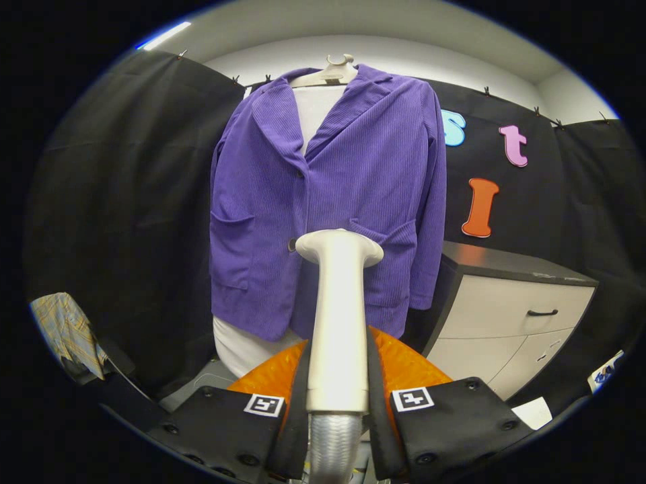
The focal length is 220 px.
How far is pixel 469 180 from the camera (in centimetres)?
85.3

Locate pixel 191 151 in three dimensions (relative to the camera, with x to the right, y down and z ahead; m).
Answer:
(-0.657, -0.514, 0.857)

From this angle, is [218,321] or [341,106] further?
[218,321]

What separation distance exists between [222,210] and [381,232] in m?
0.291

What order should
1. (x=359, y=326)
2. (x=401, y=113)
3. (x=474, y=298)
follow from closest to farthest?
(x=359, y=326) < (x=401, y=113) < (x=474, y=298)

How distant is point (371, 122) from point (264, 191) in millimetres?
227

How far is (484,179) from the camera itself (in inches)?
32.55

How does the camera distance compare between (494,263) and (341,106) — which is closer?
(341,106)

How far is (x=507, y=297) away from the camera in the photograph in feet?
1.027

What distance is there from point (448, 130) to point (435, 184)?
86.1 centimetres

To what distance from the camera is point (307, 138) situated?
338 millimetres

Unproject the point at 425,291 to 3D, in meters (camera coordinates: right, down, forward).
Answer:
(0.182, 0.101, 0.354)

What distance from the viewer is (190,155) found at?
0.859 metres

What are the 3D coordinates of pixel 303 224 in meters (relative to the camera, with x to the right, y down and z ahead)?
(-0.029, -0.029, 0.324)

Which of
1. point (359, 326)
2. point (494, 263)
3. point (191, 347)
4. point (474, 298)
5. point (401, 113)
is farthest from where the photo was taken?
point (191, 347)

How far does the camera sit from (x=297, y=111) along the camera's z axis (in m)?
0.344

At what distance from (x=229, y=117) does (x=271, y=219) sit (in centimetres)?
119.3

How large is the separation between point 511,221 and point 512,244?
0.453ft

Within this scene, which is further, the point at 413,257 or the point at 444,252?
the point at 444,252

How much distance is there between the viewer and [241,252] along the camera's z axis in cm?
38.2

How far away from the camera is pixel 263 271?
362 mm

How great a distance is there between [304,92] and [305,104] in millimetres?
46

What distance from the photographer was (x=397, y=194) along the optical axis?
31.1cm
